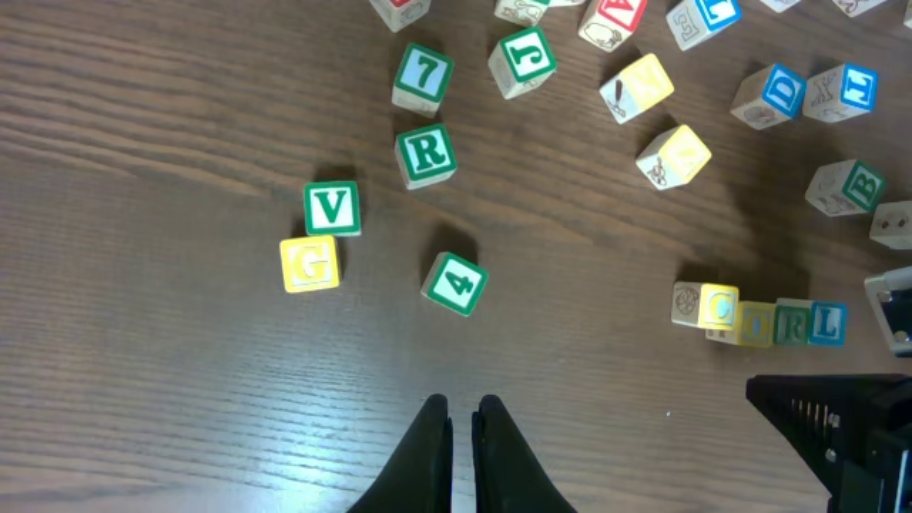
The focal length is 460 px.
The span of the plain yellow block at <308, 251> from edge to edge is 3.1 centimetres.
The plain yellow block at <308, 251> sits 26.4 centimetres from the camera.
